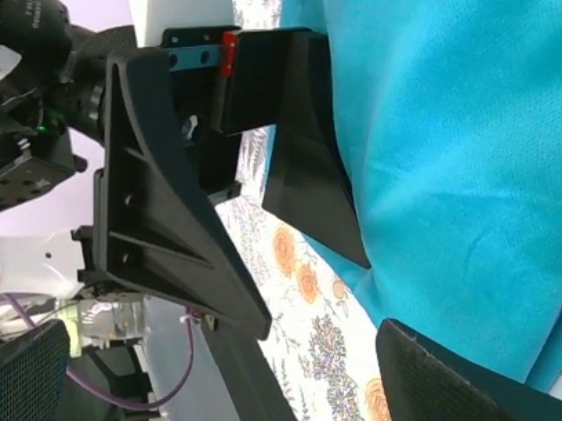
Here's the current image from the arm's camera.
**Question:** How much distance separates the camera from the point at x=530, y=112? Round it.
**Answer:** 18 cm, roughly.

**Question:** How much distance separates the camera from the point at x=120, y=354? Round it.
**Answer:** 265 cm, roughly.

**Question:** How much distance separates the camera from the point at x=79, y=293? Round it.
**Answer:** 56 cm, roughly.

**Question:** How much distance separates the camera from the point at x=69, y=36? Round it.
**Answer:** 27 cm, roughly.

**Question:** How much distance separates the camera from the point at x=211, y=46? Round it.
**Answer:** 25 cm, roughly.

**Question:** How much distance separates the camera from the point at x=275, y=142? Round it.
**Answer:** 31 cm, roughly.

